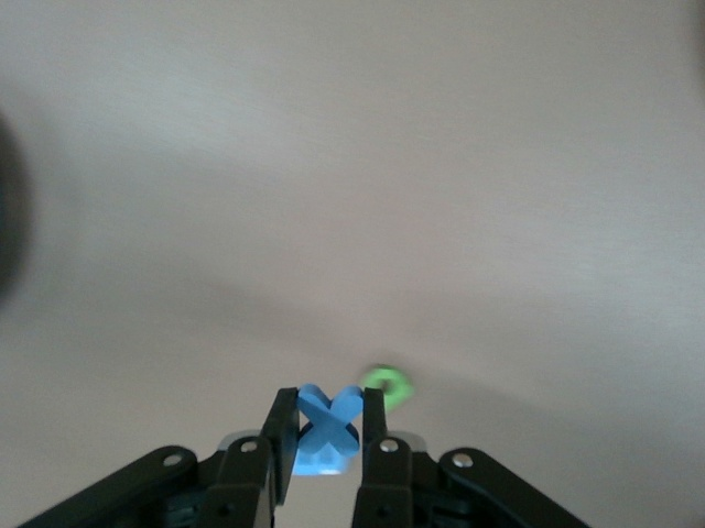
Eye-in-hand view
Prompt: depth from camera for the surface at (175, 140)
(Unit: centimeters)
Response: ~26.3 cm

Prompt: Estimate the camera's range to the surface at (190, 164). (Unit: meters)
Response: ~0.264 m

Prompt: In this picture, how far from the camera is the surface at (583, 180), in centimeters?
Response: ~24.7 cm

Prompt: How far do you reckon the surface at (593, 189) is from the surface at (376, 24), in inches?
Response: ~6.2 in

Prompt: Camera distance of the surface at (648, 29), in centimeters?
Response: ~23.4 cm

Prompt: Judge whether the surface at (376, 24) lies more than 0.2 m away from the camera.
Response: yes

